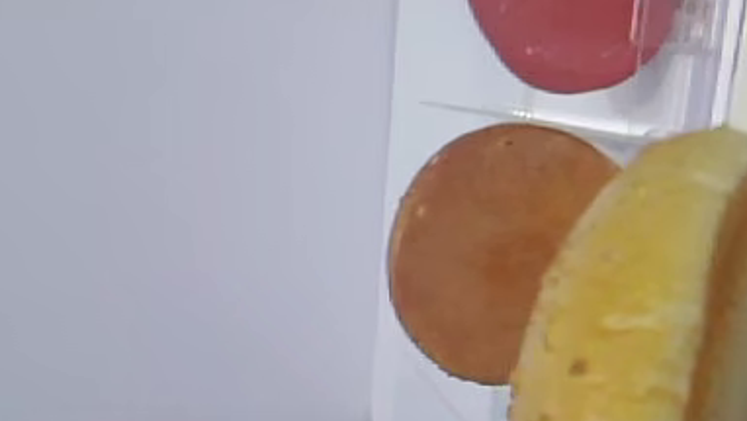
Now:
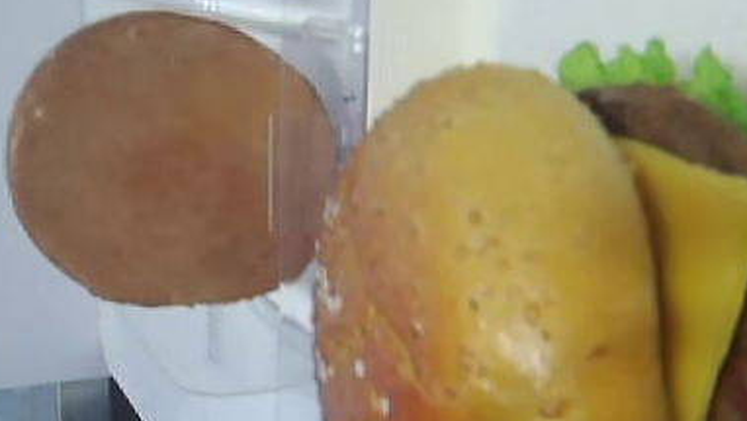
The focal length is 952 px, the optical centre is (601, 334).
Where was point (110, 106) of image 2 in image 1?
[477, 205]
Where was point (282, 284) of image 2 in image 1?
hidden
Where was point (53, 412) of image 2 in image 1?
out of view
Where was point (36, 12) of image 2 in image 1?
[350, 122]
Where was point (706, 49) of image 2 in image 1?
out of view
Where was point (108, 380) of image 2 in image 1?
out of view
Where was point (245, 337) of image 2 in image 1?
hidden
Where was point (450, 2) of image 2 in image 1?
out of view
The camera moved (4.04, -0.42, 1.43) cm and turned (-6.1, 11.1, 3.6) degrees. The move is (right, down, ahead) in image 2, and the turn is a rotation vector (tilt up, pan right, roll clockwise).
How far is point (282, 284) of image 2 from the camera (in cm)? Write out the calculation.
Same point in image 1: hidden, so can't triangulate
Depth by eye ≈ 34.2 cm
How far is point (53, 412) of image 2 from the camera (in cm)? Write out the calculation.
Same point in image 1: out of view, so can't triangulate
Depth by eye ≈ 78.7 cm
